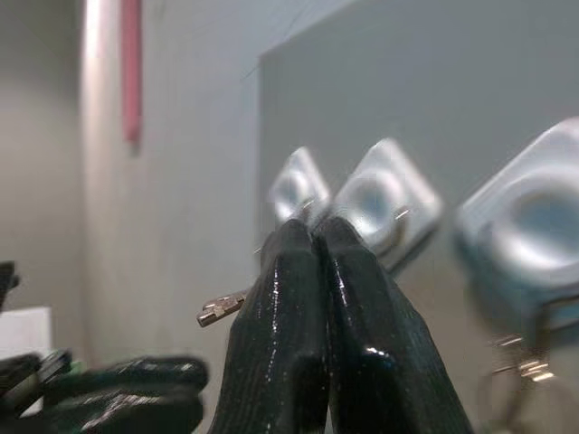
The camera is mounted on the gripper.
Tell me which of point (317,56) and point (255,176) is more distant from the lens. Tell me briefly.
It would be point (255,176).
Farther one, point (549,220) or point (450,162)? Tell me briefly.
point (450,162)
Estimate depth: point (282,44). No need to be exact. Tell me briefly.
About 21 cm from the camera.
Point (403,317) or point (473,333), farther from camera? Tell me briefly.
Point (473,333).
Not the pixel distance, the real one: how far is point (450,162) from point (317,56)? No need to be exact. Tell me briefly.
About 10 cm, straight-line.
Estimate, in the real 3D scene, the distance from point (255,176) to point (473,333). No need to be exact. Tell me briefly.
Close to 17 cm.
